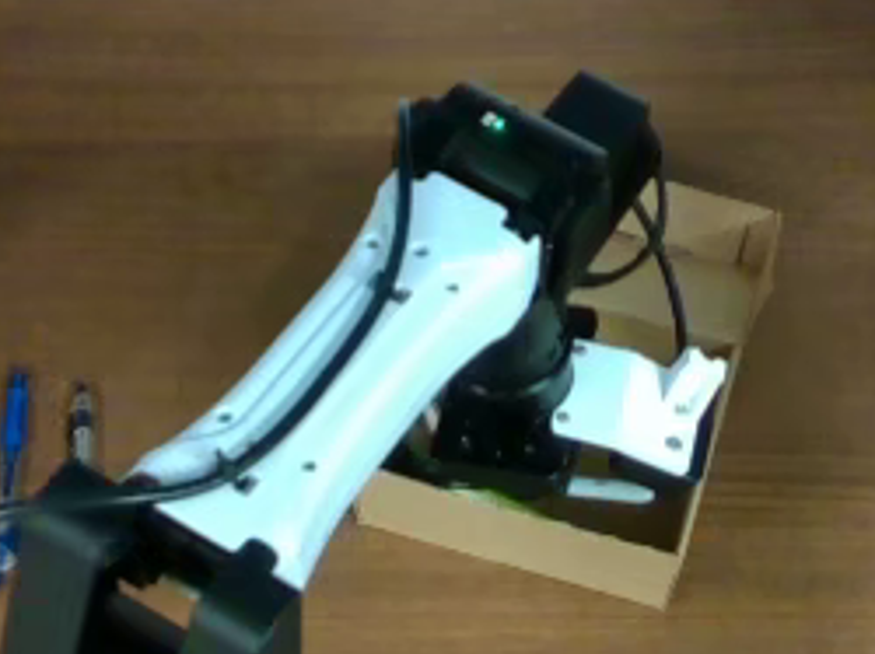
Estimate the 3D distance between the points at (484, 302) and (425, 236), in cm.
3.2
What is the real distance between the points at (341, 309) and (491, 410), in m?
0.19
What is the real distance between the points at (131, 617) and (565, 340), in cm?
25.2
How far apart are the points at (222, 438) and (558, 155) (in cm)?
17.3
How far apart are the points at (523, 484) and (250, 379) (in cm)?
22.5
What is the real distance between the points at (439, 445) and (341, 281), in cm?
20.0
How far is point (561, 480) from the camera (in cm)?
73.9
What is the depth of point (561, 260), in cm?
62.0
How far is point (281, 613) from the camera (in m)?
0.49
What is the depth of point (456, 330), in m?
0.57
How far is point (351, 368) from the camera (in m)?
0.54
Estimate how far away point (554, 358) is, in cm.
71.4
